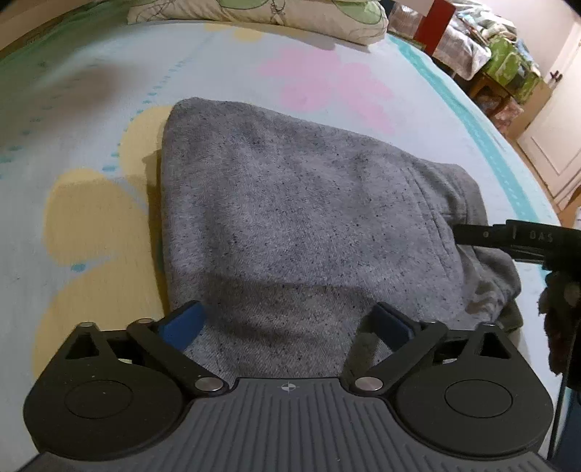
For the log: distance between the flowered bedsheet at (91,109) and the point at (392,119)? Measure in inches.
14.5 inches
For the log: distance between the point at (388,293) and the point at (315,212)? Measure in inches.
2.4 inches
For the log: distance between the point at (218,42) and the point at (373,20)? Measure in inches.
15.6 inches
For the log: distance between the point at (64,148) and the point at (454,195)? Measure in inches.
13.6 inches
